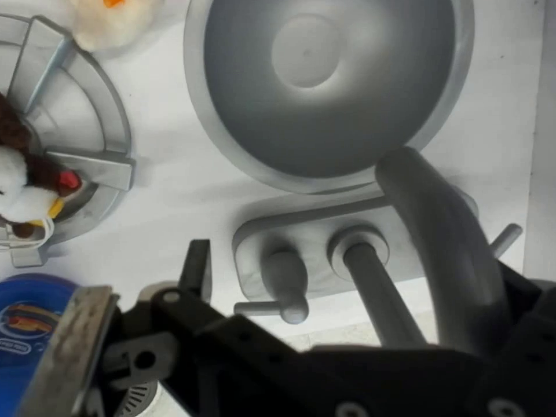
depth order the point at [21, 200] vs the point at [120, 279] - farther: the point at [120, 279]
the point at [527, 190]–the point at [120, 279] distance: 276 mm
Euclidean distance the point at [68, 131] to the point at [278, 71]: 123 mm
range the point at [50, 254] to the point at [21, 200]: 76 mm
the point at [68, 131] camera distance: 230 mm
